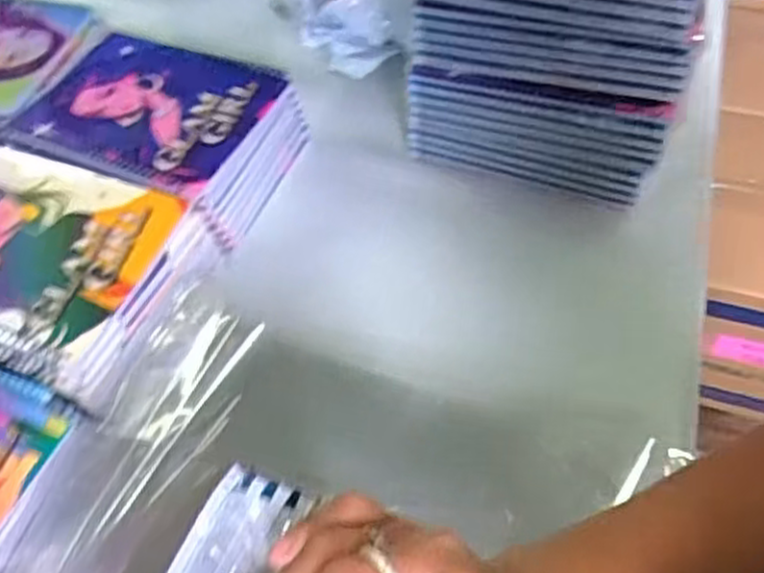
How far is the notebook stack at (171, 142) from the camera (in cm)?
67.2
